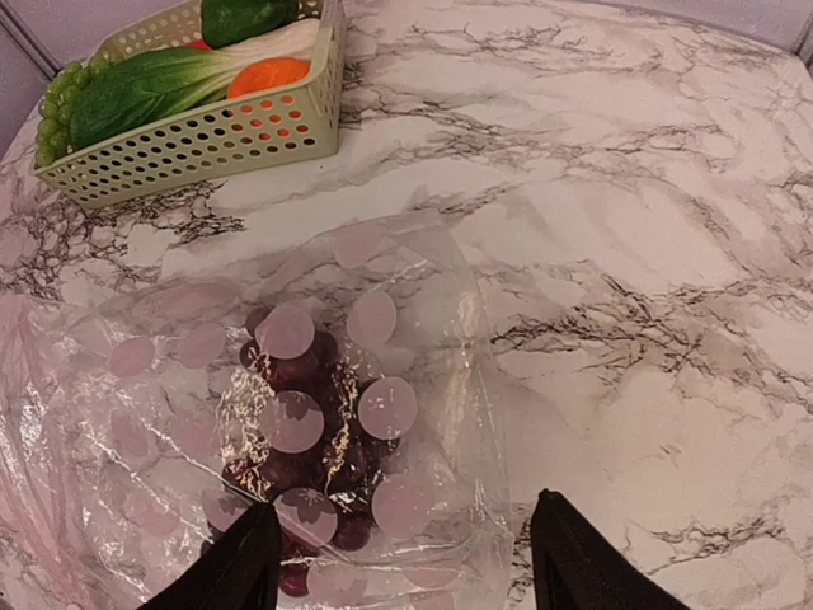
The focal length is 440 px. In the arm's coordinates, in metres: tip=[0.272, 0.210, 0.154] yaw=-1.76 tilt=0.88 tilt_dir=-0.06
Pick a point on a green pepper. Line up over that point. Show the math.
Green pepper: at (230, 22)
Where the gripper would land: (429, 505)
Error right in the image ≈ -0.157 m
Error up in the image ≈ 0.355 m
Image right, in the arm's axes = (cos(yaw), sin(yaw)) = (cos(-1.76), sin(-1.76)) = (-0.188, -0.982)
Image up, in the arm's axes = (-sin(yaw), cos(yaw)) = (0.982, -0.188)
Move = error right * image right + error up * image up = -0.157 * (-0.188, -0.982) + 0.355 * (0.982, -0.188) = (0.378, 0.087) m
New position = tip + move = (0.272, 0.210) + (0.378, 0.087) = (0.650, 0.297) m
Length of the move = sqrt(0.378^2 + 0.087^2) = 0.388 m
Already lined up (within 0.02 m)? 0.388 >= 0.02, so no
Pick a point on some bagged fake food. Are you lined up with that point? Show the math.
Bagged fake food: at (309, 380)
Where the gripper would land: (429, 505)
Error right in the image ≈ -0.051 m
Error up in the image ≈ 0.051 m
Image right, in the arm's axes = (cos(yaw), sin(yaw)) = (cos(-1.76), sin(-1.76)) = (-0.188, -0.982)
Image up, in the arm's axes = (-sin(yaw), cos(yaw)) = (0.982, -0.188)
Move = error right * image right + error up * image up = -0.051 * (-0.188, -0.982) + 0.051 * (0.982, -0.188) = (0.060, 0.040) m
New position = tip + move = (0.272, 0.210) + (0.060, 0.040) = (0.332, 0.250) m
Length of the move = sqrt(0.060^2 + 0.040^2) = 0.072 m
Lined up (within 0.02 m)? 0.072 >= 0.02, so no
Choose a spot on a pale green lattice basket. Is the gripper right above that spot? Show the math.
Pale green lattice basket: at (281, 126)
Where the gripper would land: (429, 505)
Error right in the image ≈ -0.099 m
Error up in the image ≈ 0.238 m
Image right, in the arm's axes = (cos(yaw), sin(yaw)) = (cos(-1.76), sin(-1.76)) = (-0.188, -0.982)
Image up, in the arm's axes = (-sin(yaw), cos(yaw)) = (0.982, -0.188)
Move = error right * image right + error up * image up = -0.099 * (-0.188, -0.982) + 0.238 * (0.982, -0.188) = (0.252, 0.052) m
New position = tip + move = (0.272, 0.210) + (0.252, 0.052) = (0.524, 0.262) m
Length of the move = sqrt(0.252^2 + 0.052^2) = 0.257 m
Lined up (within 0.02 m)? 0.257 >= 0.02, so no
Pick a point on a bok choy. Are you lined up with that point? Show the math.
Bok choy: at (154, 85)
Where the gripper would land: (429, 505)
Error right in the image ≈ -0.207 m
Error up in the image ≈ 0.281 m
Image right, in the arm's axes = (cos(yaw), sin(yaw)) = (cos(-1.76), sin(-1.76)) = (-0.188, -0.982)
Image up, in the arm's axes = (-sin(yaw), cos(yaw)) = (0.982, -0.188)
Move = error right * image right + error up * image up = -0.207 * (-0.188, -0.982) + 0.281 * (0.982, -0.188) = (0.315, 0.150) m
New position = tip + move = (0.272, 0.210) + (0.315, 0.150) = (0.587, 0.360) m
Length of the move = sqrt(0.315^2 + 0.150^2) = 0.349 m
Lined up (within 0.02 m)? 0.349 >= 0.02, so no
